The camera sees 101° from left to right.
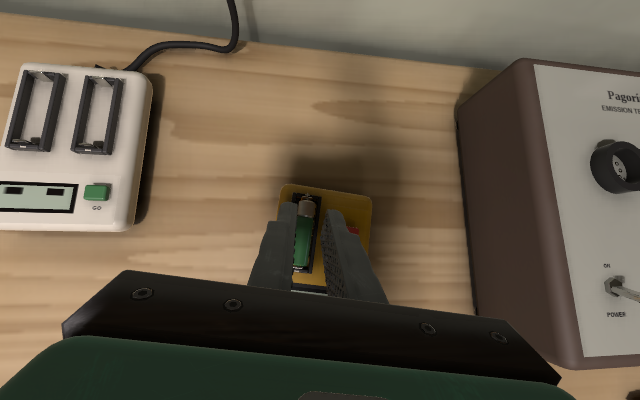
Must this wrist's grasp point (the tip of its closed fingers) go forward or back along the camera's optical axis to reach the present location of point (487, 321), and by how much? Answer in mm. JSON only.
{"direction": "back", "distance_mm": 107}

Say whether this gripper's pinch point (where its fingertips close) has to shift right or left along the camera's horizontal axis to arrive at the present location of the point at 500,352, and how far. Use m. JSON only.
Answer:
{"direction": "right", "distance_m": 0.053}

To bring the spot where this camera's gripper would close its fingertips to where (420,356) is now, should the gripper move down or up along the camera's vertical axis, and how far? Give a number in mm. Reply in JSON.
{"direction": "down", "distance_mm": 20}

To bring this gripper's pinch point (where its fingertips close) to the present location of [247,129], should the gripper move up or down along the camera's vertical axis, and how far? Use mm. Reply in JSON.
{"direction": "up", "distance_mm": 81}

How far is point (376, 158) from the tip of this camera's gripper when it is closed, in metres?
0.111

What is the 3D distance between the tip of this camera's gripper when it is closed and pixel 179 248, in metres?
0.114

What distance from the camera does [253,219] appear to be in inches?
9.02

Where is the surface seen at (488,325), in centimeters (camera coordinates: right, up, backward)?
(4.9, -3.6, -7.6)

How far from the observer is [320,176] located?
0.246m

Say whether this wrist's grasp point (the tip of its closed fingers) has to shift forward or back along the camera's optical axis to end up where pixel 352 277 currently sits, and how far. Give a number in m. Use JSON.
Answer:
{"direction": "back", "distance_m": 0.080}

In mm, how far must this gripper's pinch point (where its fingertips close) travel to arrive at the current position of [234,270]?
84

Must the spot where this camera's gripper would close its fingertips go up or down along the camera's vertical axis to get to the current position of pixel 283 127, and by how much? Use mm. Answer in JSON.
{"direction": "up", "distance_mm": 84}

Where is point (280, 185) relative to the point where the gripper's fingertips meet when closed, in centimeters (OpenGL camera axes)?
(-2.8, 2.8, -5.3)

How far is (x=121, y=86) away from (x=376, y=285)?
235 mm

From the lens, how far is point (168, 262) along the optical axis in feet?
0.698

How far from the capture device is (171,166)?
0.746 feet

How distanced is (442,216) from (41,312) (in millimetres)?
336

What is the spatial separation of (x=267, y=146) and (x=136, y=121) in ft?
0.337

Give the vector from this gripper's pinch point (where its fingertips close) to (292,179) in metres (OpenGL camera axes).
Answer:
(-0.018, 0.034, -0.056)

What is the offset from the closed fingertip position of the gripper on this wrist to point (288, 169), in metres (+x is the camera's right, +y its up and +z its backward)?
(-0.021, 0.043, -0.057)
